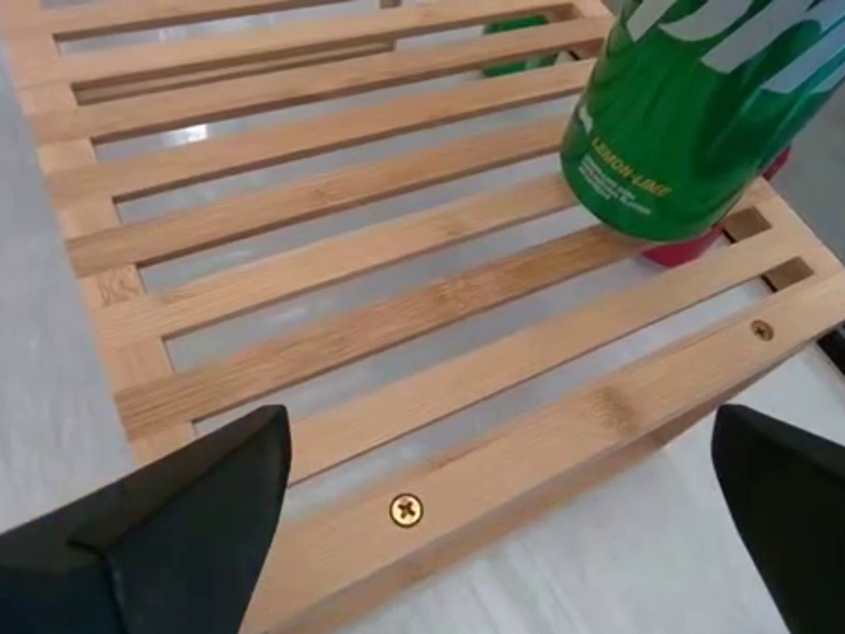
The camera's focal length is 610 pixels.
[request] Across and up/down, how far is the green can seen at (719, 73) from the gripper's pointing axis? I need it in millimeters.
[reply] You'd move 59 mm right and 64 mm up.
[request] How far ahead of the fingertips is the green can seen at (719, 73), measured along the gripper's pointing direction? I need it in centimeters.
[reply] Around 8 cm forward.
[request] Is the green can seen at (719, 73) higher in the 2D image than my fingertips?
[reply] Yes.
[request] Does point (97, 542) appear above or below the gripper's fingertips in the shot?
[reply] In the shot, point (97, 542) is below the gripper's fingertips.
